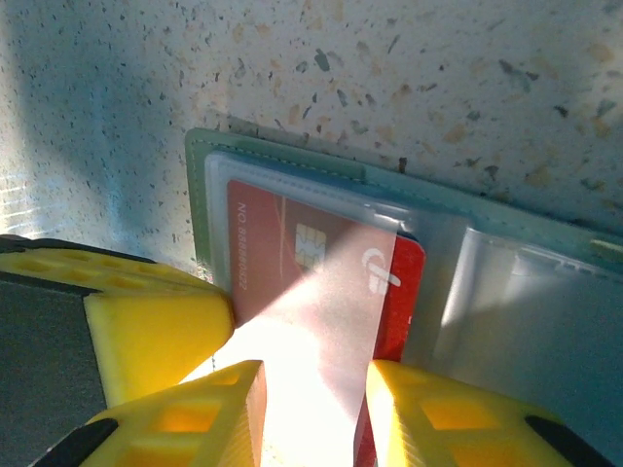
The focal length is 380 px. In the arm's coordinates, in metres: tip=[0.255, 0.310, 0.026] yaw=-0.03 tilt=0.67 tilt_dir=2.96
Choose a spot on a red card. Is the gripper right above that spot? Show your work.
Red card: pixel (282, 244)
Where the gripper would land: (342, 357)
Gap right in the picture ≈ -0.020 m
Gap up in the picture ≈ 0.027 m
Picture right, in the arm's axes = (cos(yaw), sin(yaw)) = (cos(-0.03), sin(-0.03)) = (1.000, -0.030)
Picture up, in the arm's axes = (-sin(yaw), cos(yaw)) = (0.030, 1.000)
Move = gap right × picture right + gap up × picture up = -0.020 × (1.000, -0.030) + 0.027 × (0.030, 1.000) = (-0.019, 0.028) m
Target = tip + move = (0.255, 0.310) + (-0.019, 0.028) = (0.236, 0.338) m
Distance to move = √((-0.019)² + 0.028²) = 0.034 m
Lined up (within 0.02 m)? 0.034 ≥ 0.02, so no
